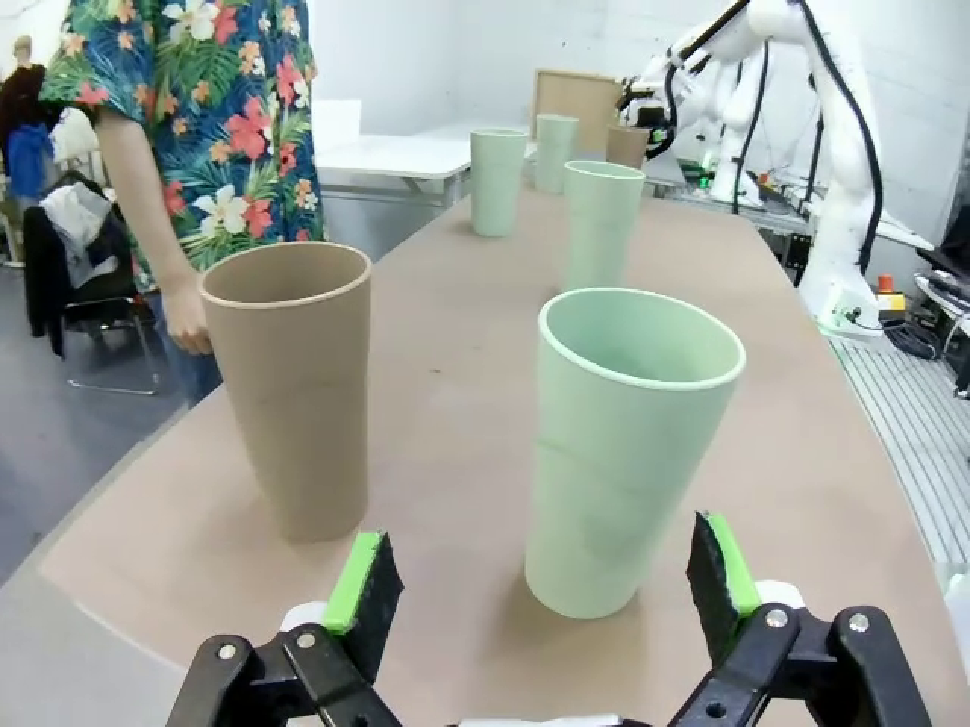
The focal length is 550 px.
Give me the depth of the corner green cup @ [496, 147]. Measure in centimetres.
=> approx. 75.4cm
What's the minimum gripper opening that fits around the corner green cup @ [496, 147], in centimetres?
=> approx. 7.3cm
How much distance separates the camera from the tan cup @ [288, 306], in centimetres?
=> approx. 22.5cm
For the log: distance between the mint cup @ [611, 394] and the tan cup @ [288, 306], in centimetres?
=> approx. 13.9cm
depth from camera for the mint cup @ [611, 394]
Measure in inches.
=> approx. 7.7in
